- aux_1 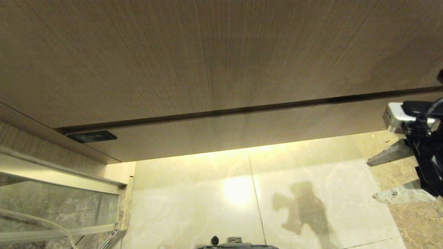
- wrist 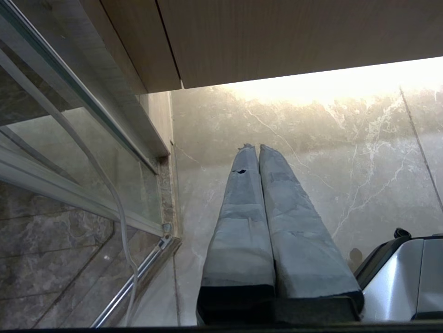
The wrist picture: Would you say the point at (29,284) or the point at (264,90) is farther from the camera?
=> The point at (264,90)
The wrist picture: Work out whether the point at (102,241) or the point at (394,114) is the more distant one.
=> The point at (394,114)
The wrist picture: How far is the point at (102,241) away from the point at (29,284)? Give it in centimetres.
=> 12.9 cm
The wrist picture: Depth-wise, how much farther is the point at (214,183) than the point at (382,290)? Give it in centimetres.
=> 31.3 cm
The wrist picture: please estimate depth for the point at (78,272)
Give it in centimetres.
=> 49.0 cm
